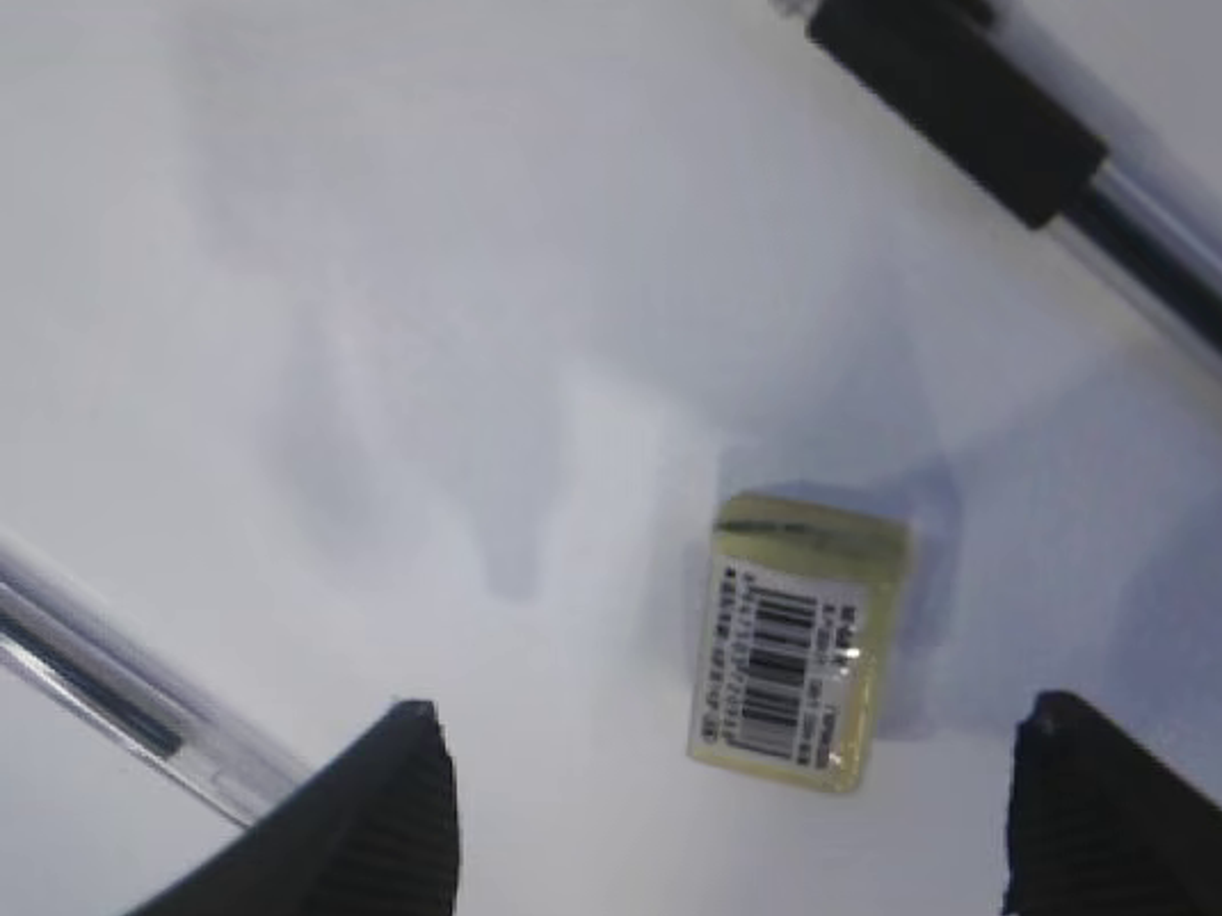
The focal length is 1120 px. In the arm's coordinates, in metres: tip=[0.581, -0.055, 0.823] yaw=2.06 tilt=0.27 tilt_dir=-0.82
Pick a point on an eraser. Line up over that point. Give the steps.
Eraser: at (798, 643)
Where the gripper would land: (749, 664)
Gap right in the image ≈ 0.006 m
Gap up in the image ≈ 0.003 m
Image right, in the arm's axes = (cos(yaw), sin(yaw)) = (cos(2.06), sin(2.06)) = (-0.470, 0.883)
Image up, in the arm's axes = (-sin(yaw), cos(yaw)) = (-0.883, -0.470)
Move = gap right · image right + gap up · image up = 0.006 · (-0.470, 0.883) + 0.003 · (-0.883, -0.470) = (-0.005, 0.004) m
Target = tip + move = (0.581, -0.055) + (-0.005, 0.004) = (0.576, -0.051) m
Length of the move = √((-0.005)² + 0.004²) = 0.006 m
Lined up before the move (within 0.02 m)? 0.006 < 0.02, so yes
